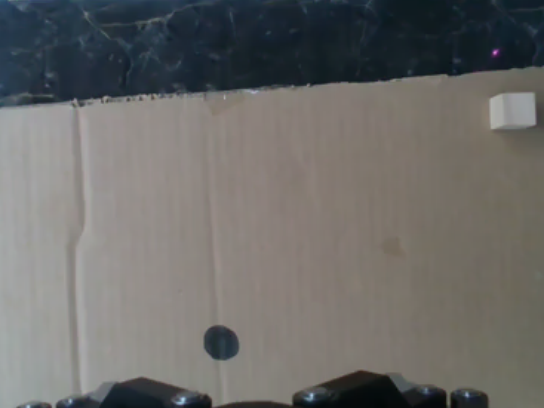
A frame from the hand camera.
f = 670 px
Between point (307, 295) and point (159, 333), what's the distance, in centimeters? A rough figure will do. approximately 9 cm
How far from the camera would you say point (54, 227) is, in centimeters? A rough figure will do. approximately 41 cm
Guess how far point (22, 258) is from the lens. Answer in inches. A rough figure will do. approximately 16 in
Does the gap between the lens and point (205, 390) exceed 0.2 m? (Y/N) Y
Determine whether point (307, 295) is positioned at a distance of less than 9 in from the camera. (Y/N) N
